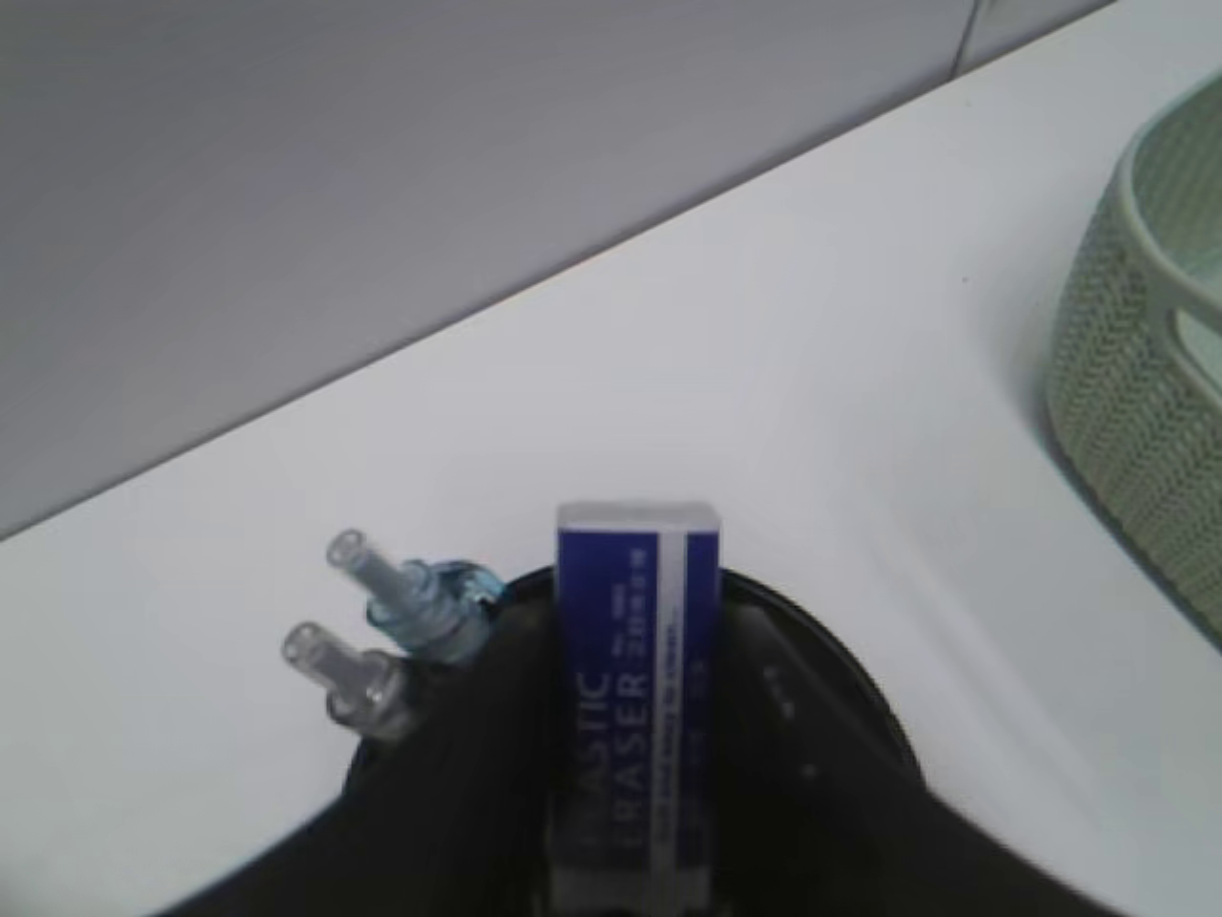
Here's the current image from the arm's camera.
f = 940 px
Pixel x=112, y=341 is 0.048 meters above the table.
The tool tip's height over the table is 0.117 meters.
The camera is 0.239 meters above the table.
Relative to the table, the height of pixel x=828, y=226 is 0.000 meters.
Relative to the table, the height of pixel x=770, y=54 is 0.044 meters.
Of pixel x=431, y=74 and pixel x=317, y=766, pixel x=431, y=74 is higher.
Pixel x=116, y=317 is 0.055 meters above the table.
